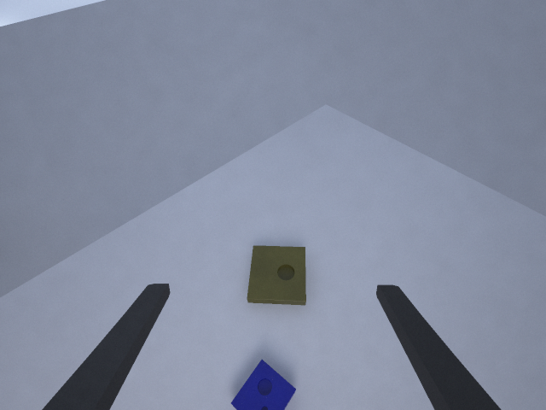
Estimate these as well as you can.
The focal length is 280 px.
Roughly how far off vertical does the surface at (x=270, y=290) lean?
90 deg
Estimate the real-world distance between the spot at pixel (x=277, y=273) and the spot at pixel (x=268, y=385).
0.166 meters
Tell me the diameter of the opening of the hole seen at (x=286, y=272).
0.029 meters
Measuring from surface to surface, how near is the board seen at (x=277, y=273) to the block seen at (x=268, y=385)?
0.086 meters
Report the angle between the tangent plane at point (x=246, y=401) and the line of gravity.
90 deg
